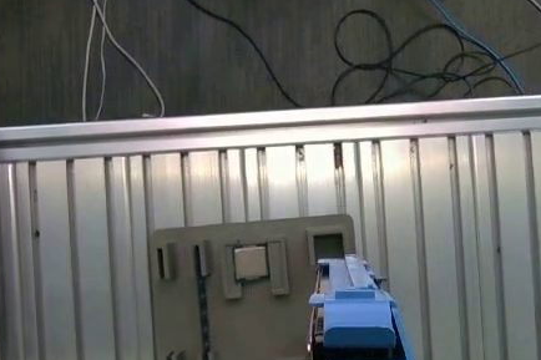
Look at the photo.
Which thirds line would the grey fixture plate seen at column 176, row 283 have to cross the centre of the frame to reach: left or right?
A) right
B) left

A

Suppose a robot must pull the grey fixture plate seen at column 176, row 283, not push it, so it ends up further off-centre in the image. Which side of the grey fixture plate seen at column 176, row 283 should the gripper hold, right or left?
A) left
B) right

A

